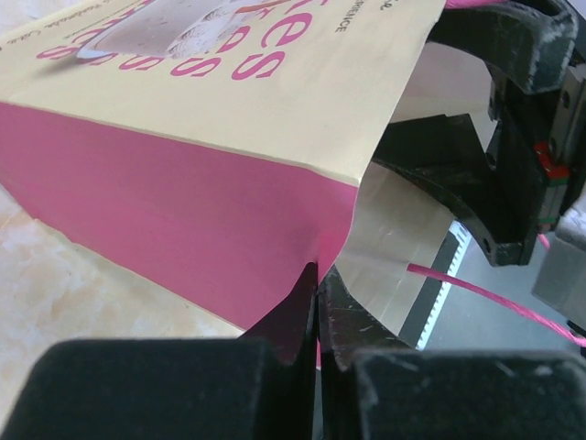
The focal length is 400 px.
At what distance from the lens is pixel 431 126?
0.756ft

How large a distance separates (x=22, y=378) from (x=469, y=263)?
1.635 ft

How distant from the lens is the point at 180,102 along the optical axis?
0.467ft

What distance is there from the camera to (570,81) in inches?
4.79

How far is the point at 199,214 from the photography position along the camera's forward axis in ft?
0.509

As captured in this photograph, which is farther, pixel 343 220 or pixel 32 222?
pixel 32 222

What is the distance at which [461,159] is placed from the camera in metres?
0.209

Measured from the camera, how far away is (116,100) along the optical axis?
15.5cm

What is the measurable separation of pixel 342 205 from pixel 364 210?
118mm

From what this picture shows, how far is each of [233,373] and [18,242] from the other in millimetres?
322

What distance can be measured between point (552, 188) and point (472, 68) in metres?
0.136

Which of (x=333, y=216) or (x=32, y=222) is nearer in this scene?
(x=333, y=216)

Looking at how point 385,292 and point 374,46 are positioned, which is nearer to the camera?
point 374,46

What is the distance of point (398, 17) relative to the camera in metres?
0.151

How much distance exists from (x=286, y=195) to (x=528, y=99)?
4.67 inches

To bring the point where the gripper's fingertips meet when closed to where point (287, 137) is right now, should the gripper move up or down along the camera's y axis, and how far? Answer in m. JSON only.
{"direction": "up", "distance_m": 0.043}

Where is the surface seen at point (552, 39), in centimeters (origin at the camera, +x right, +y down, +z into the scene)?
(7.2, -5.0, 10.4)

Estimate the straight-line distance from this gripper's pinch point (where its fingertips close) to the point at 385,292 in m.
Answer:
0.076

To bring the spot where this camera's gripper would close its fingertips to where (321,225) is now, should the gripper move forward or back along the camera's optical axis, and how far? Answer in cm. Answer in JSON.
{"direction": "back", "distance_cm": 2.8}

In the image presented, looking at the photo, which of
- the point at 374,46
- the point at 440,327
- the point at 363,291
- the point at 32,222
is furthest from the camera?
the point at 440,327

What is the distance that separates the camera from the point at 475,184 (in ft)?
0.645

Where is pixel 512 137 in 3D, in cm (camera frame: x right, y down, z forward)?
(9.7, -3.6, 16.8)

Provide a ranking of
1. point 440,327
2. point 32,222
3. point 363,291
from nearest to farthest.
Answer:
point 363,291 → point 32,222 → point 440,327

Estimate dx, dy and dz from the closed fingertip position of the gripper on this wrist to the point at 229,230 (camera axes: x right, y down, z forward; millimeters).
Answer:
(-34, -15, 2)

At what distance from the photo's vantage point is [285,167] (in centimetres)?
11.2

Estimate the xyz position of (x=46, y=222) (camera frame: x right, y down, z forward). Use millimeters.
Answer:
(-178, 2, 296)

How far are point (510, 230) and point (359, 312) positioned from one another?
0.119 meters
